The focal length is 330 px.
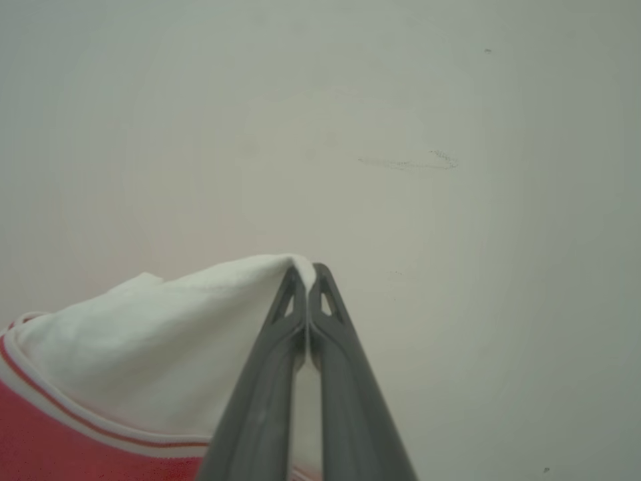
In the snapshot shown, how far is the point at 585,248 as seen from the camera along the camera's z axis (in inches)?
9.31

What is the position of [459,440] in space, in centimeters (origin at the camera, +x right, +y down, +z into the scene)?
(10.9, 15.7, 24.1)

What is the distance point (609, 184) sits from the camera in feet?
0.77

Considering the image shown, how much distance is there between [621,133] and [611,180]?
0.108 ft

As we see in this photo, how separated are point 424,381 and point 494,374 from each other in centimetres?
5.8

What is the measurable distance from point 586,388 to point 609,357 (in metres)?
0.03

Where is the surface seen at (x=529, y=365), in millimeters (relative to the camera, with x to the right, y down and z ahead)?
(162, 96, 241)

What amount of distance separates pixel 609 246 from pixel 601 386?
4.47 inches

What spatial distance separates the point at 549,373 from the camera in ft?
0.80

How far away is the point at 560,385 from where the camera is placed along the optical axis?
244mm

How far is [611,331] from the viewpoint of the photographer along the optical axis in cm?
24.1

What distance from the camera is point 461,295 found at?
227 mm

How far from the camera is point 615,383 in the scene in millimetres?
245

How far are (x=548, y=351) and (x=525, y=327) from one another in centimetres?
3.0

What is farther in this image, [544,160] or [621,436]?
[621,436]

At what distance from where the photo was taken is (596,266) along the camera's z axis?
0.781 feet

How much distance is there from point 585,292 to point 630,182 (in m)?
0.09

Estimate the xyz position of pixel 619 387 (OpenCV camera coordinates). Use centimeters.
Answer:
(24.3, 11.9, 24.6)

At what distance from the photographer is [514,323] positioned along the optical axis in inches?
9.29

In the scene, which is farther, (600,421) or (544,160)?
(600,421)
